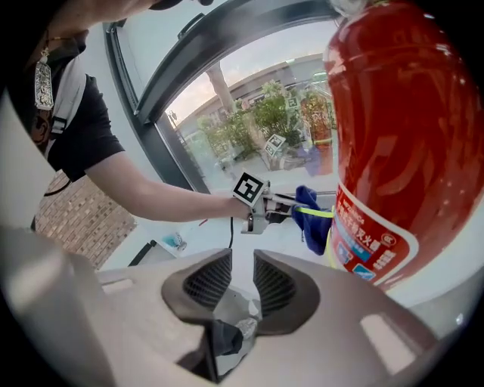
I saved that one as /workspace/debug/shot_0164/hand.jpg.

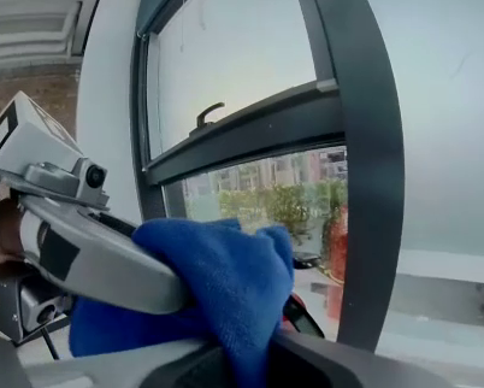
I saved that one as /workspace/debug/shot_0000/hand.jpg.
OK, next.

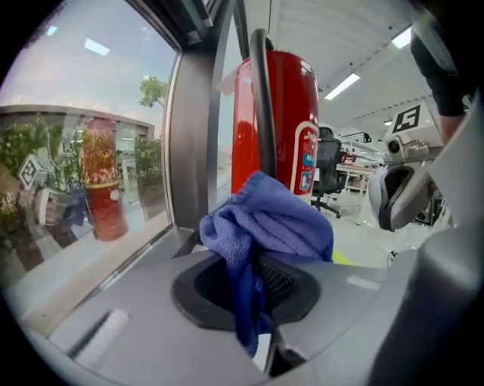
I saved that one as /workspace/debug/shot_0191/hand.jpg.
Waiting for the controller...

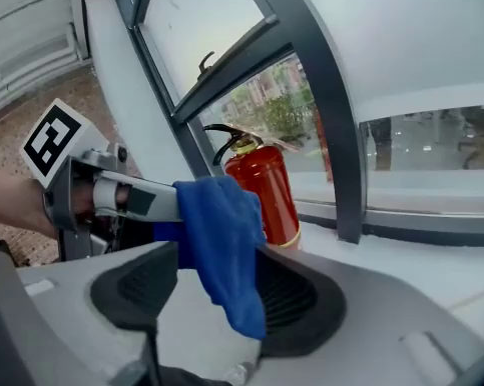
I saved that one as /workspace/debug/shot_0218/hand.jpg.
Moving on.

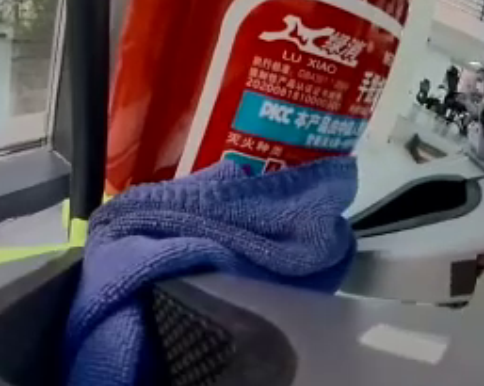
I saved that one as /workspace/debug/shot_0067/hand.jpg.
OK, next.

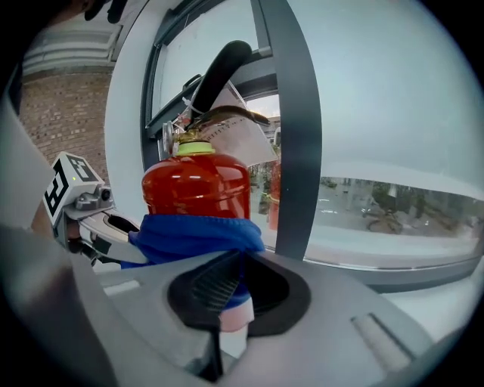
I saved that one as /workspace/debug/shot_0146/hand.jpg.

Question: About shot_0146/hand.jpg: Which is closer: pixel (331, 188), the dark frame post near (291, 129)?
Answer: Between pixel (331, 188) and the dark frame post near (291, 129), the one more in the foreground is the dark frame post near (291, 129).

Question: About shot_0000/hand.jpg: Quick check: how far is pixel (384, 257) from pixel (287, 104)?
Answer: The straight-line distance between pixel (384, 257) and pixel (287, 104) is 304mm.

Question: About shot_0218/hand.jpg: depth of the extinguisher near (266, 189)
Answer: Looking through the camera, the extinguisher near (266, 189) is about 300mm away.

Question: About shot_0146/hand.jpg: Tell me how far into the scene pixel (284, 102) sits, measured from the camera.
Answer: The distance between the lens and pixel (284, 102) is 174mm.

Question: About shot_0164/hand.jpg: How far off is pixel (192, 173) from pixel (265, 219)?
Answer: The vector from pixel (265, 219) to pixel (192, 173) has a length of 609mm.

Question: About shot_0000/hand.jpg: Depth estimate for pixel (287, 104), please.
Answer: The image puts pixel (287, 104) at a depth of 329mm.

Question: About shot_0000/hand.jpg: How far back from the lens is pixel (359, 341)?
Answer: The image puts pixel (359, 341) at a depth of 205mm.

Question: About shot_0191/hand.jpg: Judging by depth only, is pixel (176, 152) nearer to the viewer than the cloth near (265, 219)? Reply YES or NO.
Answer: NO

